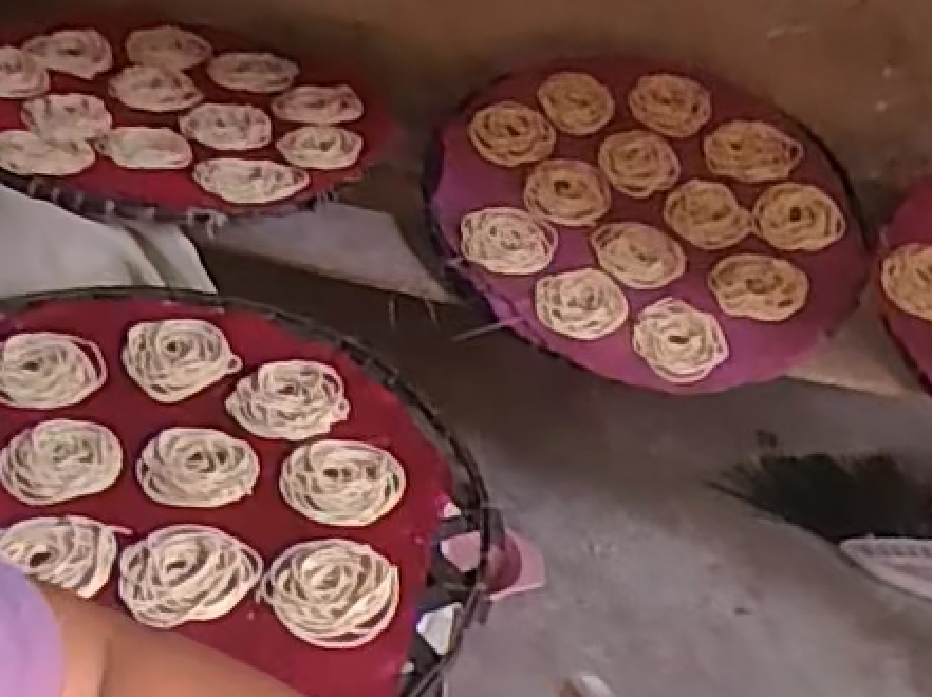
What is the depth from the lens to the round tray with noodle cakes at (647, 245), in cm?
98.2
